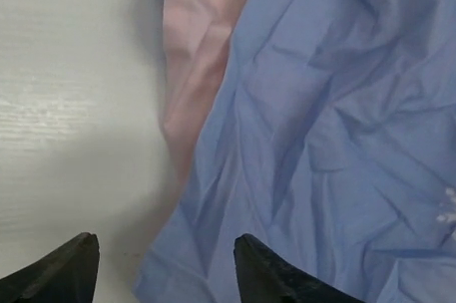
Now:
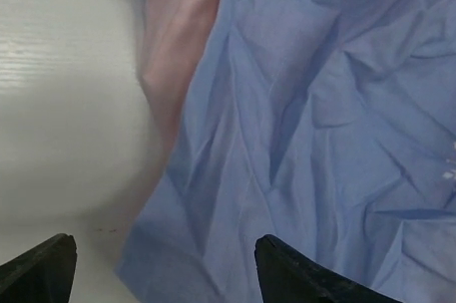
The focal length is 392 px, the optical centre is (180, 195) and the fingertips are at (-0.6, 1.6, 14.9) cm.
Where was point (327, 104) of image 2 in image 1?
[322, 151]
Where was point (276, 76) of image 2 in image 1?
[277, 126]
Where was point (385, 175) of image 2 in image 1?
[382, 217]
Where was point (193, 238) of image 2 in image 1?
[199, 263]
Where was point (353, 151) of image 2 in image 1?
[347, 193]
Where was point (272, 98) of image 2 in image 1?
[274, 145]
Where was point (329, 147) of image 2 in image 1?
[327, 189]
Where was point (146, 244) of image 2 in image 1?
[159, 266]
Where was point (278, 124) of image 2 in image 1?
[279, 167]
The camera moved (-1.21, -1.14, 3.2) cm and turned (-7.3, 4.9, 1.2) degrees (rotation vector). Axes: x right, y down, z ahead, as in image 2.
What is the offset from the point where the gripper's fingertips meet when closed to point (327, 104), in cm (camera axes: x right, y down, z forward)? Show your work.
In image 1: (322, 151)
Lens distortion: small
With the camera's turn undone = (322, 151) rotated by (7.3, -4.9, -1.2) degrees = (286, 99)
Shift in x = 286 - 327 = -41 px
Pixels from centre = 286 - 180 = 106 px
Depth = (focal length * move right - pixels from centre * move ahead) / shift = (392 * (-1.21) - 106 * 3.2) / (-41) = (-474.32 - 339.2) / (-41) = -813.52 / (-41) = 19.8 cm
Right of the camera = (x - centre x) * depth / focal length = (327 - 180) * 19.8 / 392 = 7.4 cm
Down from the camera = (y - centre y) * depth / focal length = (104 - 195) * 19.8 / 392 = -4.6 cm
Offset = (right, down, depth) - fingertips = (7.4, -4.6, 19.8) - (-0.6, 1.6, 14.9) = (8.0, -6.2, 4.9) cm
Between the fingers? no
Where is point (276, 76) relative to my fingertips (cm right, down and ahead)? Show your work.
In image 1: (277, 126)
Lens distortion: small
With the camera's turn undone = (277, 126) rotated by (7.3, -4.9, -1.2) degrees = (242, 73)
Shift in x = 242 - 276 = -34 px
Pixels from centre = 242 - 180 = 62 px
Depth = (focal length * move right - pixels from centre * move ahead) / shift = (392 * (-1.21) - 62 * 3.2) / (-34) = (-474.32 - 198.4) / (-34) = -672.72 / (-34) = 19.8 cm
Right of the camera = (x - centre x) * depth / focal length = (276 - 180) * 19.8 / 392 = 4.8 cm
Down from the camera = (y - centre y) * depth / focal length = (76 - 195) * 19.8 / 392 = -6.0 cm
Offset = (right, down, depth) - fingertips = (4.8, -6.0, 19.8) - (-0.6, 1.6, 14.9) = (5.4, -7.6, 4.9) cm
Between the fingers? no
